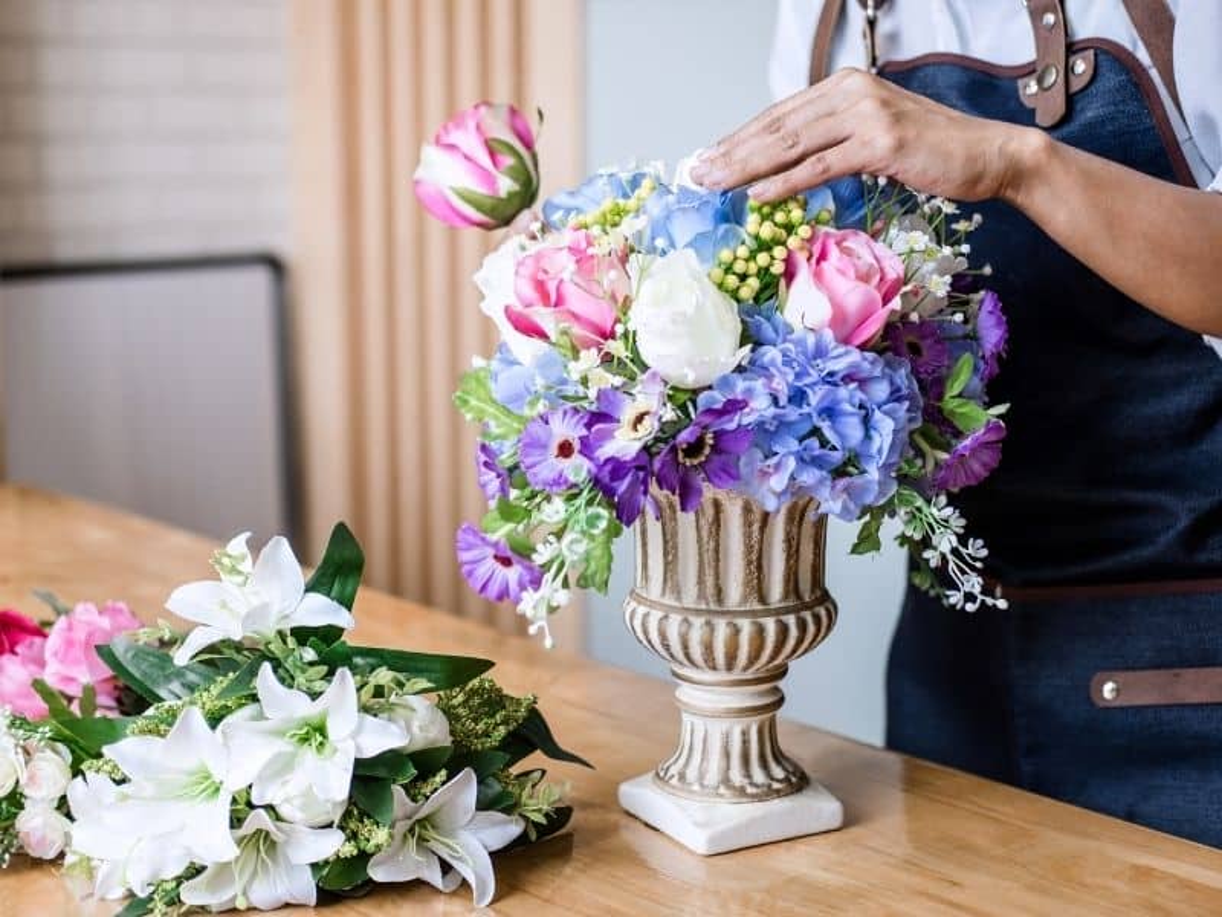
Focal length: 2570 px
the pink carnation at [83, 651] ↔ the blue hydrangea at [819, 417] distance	0.46 m.
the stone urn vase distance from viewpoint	1.40 m.
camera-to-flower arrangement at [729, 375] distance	1.29 m.
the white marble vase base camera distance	1.41 m.
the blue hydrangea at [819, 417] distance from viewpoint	1.29 m.
